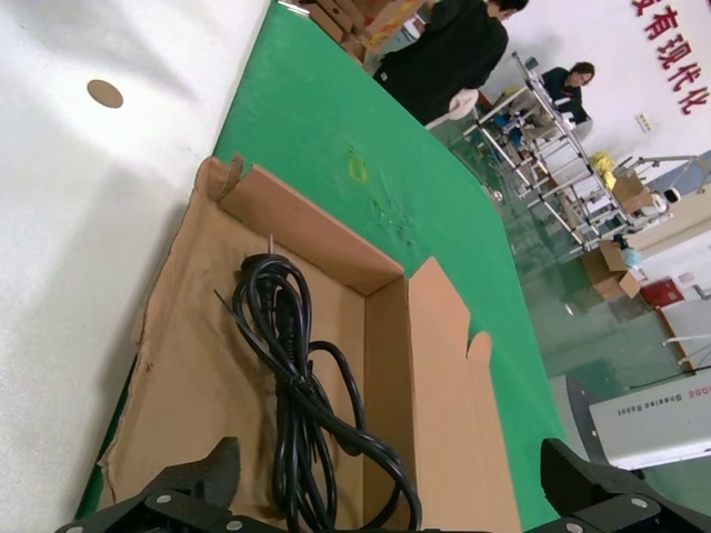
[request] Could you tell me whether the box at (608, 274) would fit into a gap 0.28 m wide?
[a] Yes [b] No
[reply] [b]
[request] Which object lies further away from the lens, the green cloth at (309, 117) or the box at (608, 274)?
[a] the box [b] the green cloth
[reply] [a]
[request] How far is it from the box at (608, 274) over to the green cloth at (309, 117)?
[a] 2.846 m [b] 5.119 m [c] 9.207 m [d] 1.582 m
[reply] [b]
